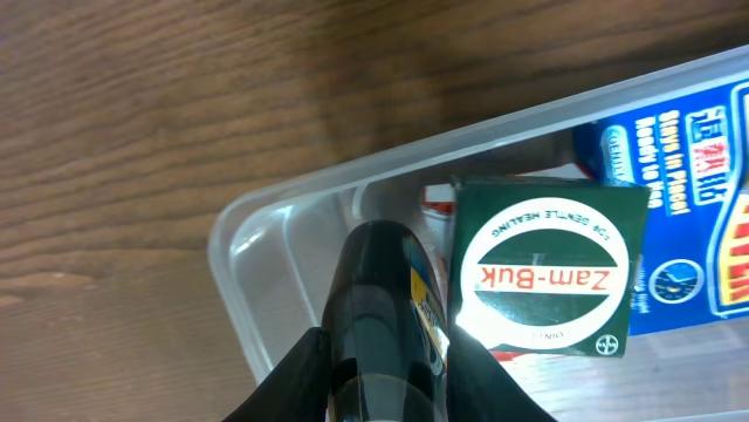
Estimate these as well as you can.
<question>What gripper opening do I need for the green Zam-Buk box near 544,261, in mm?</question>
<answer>~61 mm</answer>
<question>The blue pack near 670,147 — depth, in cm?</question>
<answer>~14.4 cm</answer>
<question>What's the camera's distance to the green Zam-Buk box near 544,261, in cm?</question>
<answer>~12.8 cm</answer>
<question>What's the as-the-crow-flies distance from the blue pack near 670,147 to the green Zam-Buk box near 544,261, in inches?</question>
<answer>~2.8 in</answer>
